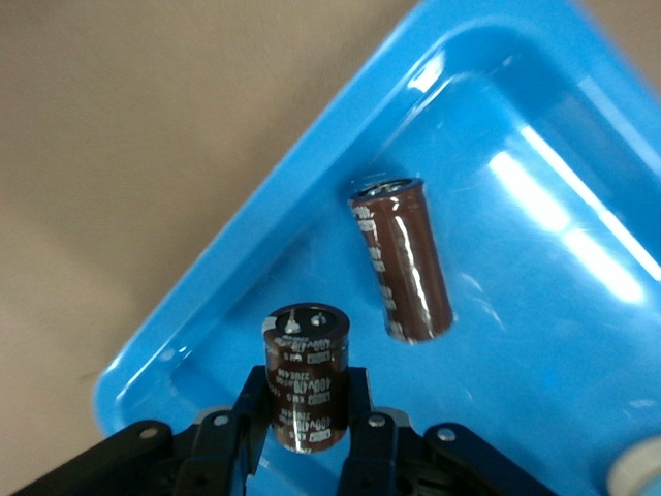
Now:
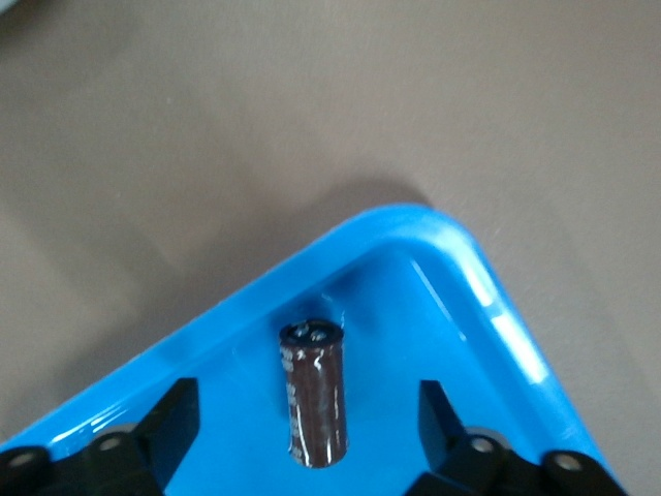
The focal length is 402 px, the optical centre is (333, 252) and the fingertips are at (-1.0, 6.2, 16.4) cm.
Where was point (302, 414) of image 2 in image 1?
[393, 280]
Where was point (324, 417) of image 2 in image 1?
[418, 278]
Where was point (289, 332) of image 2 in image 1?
[361, 194]
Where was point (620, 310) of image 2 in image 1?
out of view
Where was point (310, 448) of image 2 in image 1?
[410, 318]
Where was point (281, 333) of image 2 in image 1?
[351, 198]
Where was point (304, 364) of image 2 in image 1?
[383, 216]
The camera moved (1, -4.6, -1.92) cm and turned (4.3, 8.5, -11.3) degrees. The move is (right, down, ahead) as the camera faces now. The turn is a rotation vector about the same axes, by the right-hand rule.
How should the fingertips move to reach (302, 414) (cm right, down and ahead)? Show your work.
Match in image 1: (393, 280)
Lens distortion: small
With the camera's turn undone = (393, 280) rotated by (-4.3, -8.5, 11.3) degrees = (324, 315)
Parallax in y = 315 - 414 = -99 px
Pixels from centre = 315 - 252 = 63 px
Depth = (focal length * move down - pixels from centre * move ahead) / parallax = (402 * (-4.6) - 63 * (-1.92)) / (-99) = (-1849.2 - (-120.96)) / (-99) = -1728.24 / (-99) = 17.5 cm
Right of the camera = (x - centre x) * depth / focal length = (302 - 333) * 17.5 / 402 = -1.3 cm
Down from the camera = (y - centre y) * depth / focal length = (414 - 252) * 17.5 / 402 = 7.1 cm
Offset = (right, down, depth) - fingertips = (-1.3, 7.1, 17.5) - (-1.0, 6.2, 16.4) = (-0.3, 0.9, 1.1) cm
Between the fingers? maybe
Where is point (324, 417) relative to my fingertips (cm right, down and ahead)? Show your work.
Match in image 1: (418, 278)
Lens distortion: small
With the camera's turn undone = (418, 278) rotated by (-4.3, -8.5, 11.3) degrees = (348, 318)
Parallax in y = 318 - 417 = -99 px
Pixels from centre = 318 - 252 = 66 px
Depth = (focal length * move down - pixels from centre * move ahead) / parallax = (402 * (-4.6) - 66 * (-1.92)) / (-99) = (-1849.2 - (-126.72)) / (-99) = -1722.48 / (-99) = 17.4 cm
Right of the camera = (x - centre x) * depth / focal length = (324 - 333) * 17.4 / 402 = -0.4 cm
Down from the camera = (y - centre y) * depth / focal length = (417 - 252) * 17.4 / 402 = 7.1 cm
Offset = (right, down, depth) - fingertips = (-0.4, 7.1, 17.4) - (-1.0, 6.2, 16.4) = (0.6, 0.9, 1.0) cm
Between the fingers? maybe
